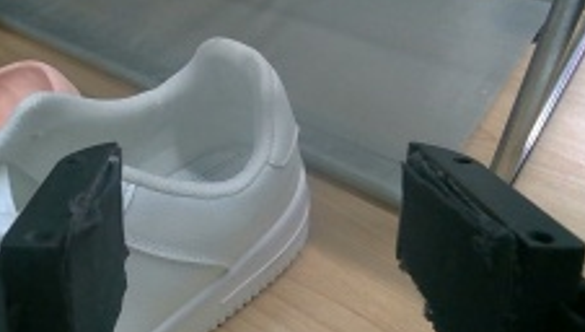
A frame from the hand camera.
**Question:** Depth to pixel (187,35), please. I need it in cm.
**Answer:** About 42 centimeters from the camera.

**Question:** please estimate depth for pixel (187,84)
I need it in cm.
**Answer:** I'd estimate 26 centimeters.

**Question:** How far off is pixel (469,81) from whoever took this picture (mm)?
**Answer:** Around 380 millimeters.

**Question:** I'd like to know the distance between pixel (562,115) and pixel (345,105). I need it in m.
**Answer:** Approximately 0.13 meters.

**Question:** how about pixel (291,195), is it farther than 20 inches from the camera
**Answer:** No.

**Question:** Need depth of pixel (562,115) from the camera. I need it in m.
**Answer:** Depth: 0.36 meters.

